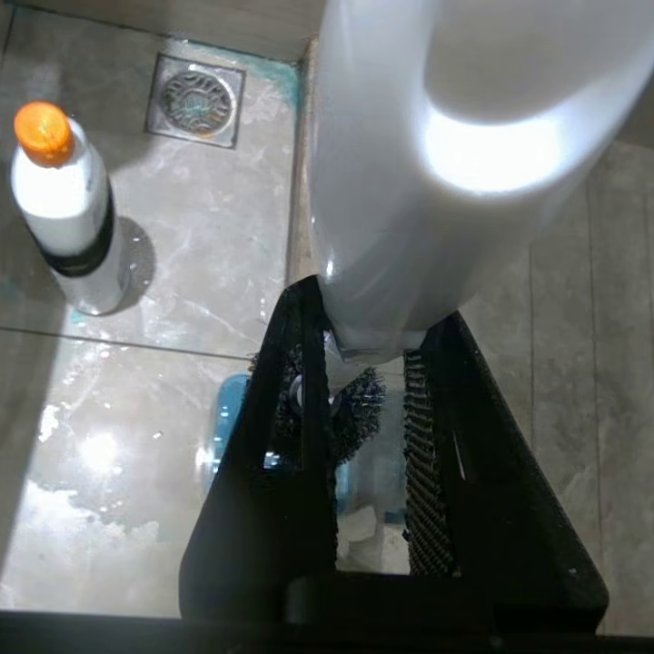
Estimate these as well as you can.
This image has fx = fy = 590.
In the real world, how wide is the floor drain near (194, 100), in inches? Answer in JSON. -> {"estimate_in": 4.0}
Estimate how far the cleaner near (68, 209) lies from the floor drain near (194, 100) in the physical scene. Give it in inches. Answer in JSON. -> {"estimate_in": 13.6}
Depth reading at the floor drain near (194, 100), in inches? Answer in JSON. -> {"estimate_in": 26.5}
